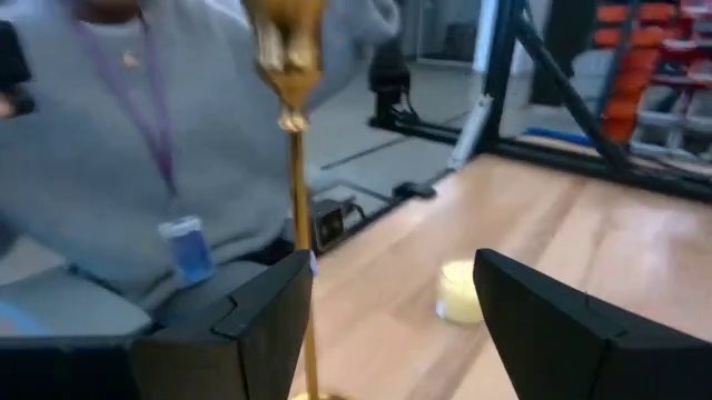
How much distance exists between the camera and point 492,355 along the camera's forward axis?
280 millimetres

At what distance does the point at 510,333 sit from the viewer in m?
0.086

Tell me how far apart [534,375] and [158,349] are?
0.073 metres

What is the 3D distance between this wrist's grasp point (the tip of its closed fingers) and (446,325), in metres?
0.226

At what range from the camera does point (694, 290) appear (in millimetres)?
346

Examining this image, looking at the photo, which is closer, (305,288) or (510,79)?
(305,288)

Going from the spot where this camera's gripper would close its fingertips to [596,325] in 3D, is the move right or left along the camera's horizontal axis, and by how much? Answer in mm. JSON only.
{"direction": "right", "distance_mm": 31}

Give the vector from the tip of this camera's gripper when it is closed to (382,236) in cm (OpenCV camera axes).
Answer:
(1.8, 2.1, 32.6)

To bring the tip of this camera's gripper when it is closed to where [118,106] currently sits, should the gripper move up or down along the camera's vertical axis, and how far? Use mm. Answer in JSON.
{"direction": "up", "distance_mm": 109}

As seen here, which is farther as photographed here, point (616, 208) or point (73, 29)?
point (616, 208)

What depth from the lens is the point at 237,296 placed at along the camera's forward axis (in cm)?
7.4

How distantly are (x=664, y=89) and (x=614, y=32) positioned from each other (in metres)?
0.462

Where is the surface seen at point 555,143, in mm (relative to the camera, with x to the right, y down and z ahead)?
(379, -114, 685)

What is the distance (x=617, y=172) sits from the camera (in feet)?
1.845

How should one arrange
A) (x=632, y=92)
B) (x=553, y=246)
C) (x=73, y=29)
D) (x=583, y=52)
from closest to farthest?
(x=73, y=29)
(x=553, y=246)
(x=632, y=92)
(x=583, y=52)

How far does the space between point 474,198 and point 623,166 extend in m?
0.253

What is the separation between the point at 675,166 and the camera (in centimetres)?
56.4

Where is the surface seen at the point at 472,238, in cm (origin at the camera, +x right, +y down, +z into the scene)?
(13.7, 4.2, 43.0)

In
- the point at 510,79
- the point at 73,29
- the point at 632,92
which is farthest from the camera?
the point at 632,92

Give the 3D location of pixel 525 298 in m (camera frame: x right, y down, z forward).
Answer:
(0.037, 0.021, 0.079)

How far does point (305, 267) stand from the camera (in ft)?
0.310

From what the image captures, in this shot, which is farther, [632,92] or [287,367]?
[632,92]

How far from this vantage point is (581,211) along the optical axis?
0.490 metres

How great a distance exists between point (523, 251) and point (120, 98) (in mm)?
442

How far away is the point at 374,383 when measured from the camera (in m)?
0.259

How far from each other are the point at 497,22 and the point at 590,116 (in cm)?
21.5

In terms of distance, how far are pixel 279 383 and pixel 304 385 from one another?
203 millimetres
